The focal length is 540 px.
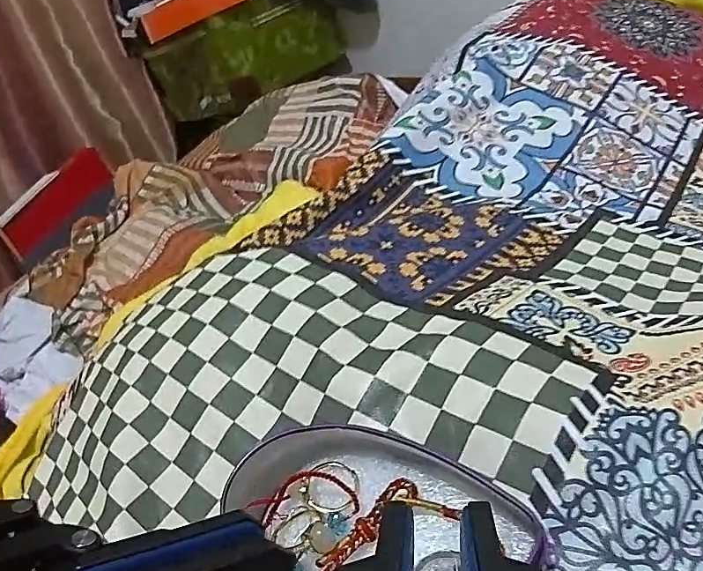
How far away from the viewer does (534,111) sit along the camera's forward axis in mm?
391

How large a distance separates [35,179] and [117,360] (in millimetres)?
1596

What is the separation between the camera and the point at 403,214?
0.320 metres

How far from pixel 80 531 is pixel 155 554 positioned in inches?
1.05

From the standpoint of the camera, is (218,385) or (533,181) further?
(533,181)

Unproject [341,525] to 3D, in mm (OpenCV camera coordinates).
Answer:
(-4, 73, 156)

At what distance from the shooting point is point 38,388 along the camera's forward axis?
0.611 m

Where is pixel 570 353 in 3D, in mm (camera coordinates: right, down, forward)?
(84, 25, 197)

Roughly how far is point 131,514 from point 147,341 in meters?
0.091

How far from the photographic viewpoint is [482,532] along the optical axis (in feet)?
0.317

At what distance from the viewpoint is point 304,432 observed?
0.568ft

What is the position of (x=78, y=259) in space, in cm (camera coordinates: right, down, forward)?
(-43.7, -5.8, 79.7)

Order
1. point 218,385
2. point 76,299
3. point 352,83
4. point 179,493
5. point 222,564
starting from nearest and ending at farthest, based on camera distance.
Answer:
point 222,564 → point 179,493 → point 218,385 → point 76,299 → point 352,83

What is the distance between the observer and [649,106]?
0.379 metres

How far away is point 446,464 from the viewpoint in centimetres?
15.3

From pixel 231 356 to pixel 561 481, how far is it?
0.486 ft

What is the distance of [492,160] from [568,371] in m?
0.220

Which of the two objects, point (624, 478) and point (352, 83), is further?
point (352, 83)

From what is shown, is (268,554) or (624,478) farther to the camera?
(624,478)

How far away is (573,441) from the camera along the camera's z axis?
16.1cm

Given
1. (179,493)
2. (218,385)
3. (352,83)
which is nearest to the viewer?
(179,493)

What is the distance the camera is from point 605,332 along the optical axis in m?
0.213

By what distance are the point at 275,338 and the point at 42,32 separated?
1729 mm
